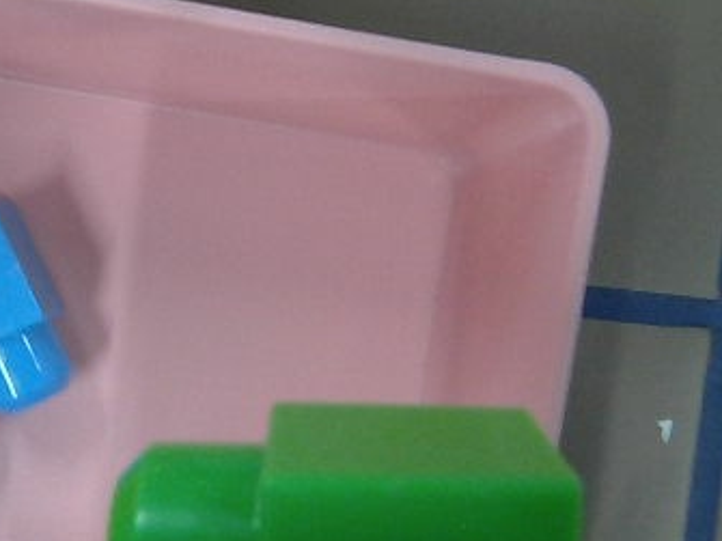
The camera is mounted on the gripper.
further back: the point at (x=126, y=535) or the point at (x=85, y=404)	The point at (x=85, y=404)
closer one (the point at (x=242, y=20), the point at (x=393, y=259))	The point at (x=242, y=20)
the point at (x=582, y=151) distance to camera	22cm
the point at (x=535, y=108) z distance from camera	23cm
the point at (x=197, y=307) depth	30cm
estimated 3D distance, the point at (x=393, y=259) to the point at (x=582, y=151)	10cm
